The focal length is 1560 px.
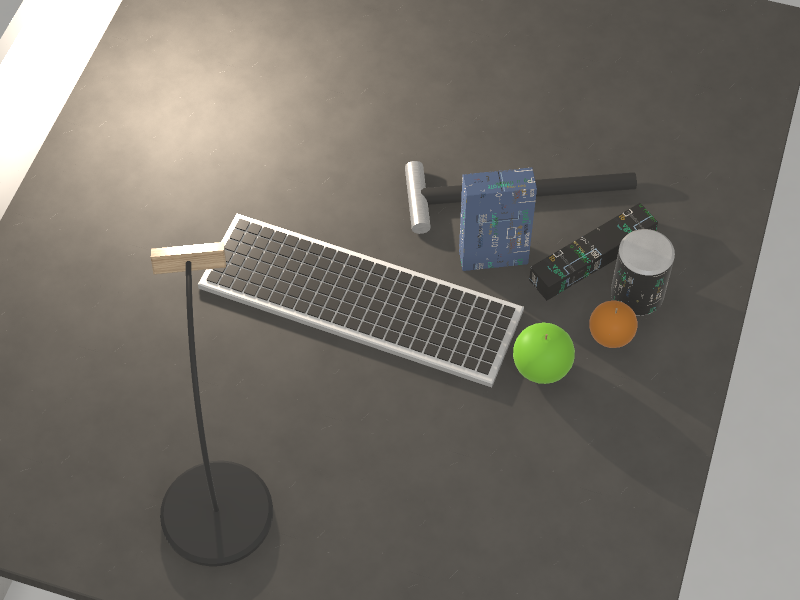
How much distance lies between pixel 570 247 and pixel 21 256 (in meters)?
0.773

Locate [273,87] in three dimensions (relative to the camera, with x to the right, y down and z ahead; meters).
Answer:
(-0.192, -0.323, 2.373)

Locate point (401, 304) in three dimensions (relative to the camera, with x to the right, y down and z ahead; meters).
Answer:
(0.002, 0.006, 2.145)

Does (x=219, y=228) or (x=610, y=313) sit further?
(x=219, y=228)

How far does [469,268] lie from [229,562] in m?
0.540

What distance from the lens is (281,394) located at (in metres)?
2.090

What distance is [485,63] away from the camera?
239.6cm

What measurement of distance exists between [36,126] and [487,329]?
730 mm

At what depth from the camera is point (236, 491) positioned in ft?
6.546

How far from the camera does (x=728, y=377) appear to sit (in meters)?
2.101

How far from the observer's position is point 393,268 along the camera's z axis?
2180 mm

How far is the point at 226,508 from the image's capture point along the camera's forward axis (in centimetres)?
198.3

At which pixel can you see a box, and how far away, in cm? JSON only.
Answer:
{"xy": [496, 218], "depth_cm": 209.3}

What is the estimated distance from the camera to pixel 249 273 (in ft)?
7.130

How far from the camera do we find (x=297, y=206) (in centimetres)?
225.4

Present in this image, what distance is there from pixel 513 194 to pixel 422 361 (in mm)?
257

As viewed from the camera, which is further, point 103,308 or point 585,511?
point 103,308

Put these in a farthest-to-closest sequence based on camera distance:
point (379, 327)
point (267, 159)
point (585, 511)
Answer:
point (267, 159) > point (379, 327) > point (585, 511)
